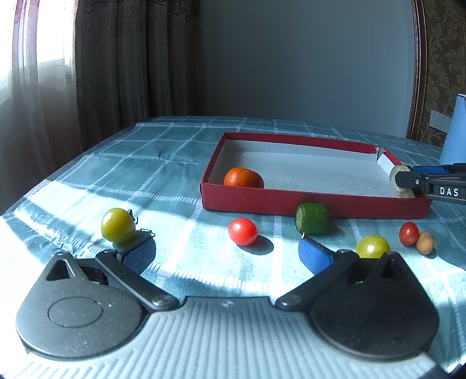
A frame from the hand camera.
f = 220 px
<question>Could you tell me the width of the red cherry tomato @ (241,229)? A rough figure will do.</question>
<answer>0.03 m</answer>
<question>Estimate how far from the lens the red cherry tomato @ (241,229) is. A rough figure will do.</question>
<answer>0.19 m</answer>
